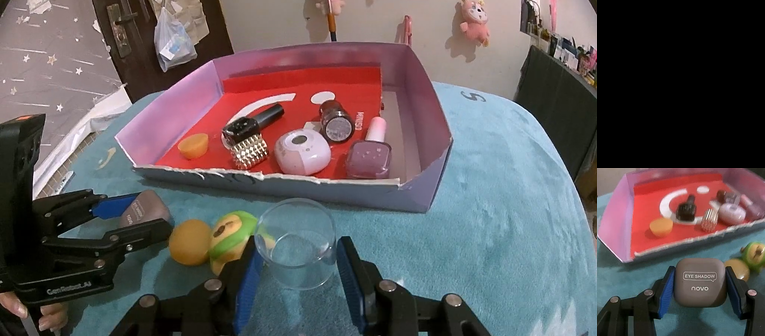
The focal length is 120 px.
Prompt: Distance of the black bottle at (685, 211) from camera < 0.1m?
Response: Nope

Prompt: Does the camera see the studded cylinder at (709, 219) from a shorter distance than the grey eye shadow case at (701, 283)?
Response: Nope

Prompt: distance from camera to the pale oval case at (732, 214)? (Unit: meters)
Response: About 0.183m

Prompt: From the camera, how far is the tray at (615, 215)? (Unit: meters)
Response: About 0.163m

Prompt: The spot at pixel (692, 182) is how far from the camera? (Unit: meters)
Response: About 0.282m

Prompt: So how far away from us is the spot at pixel (625, 235) in this picture? (Unit: meters)
Response: About 0.193m

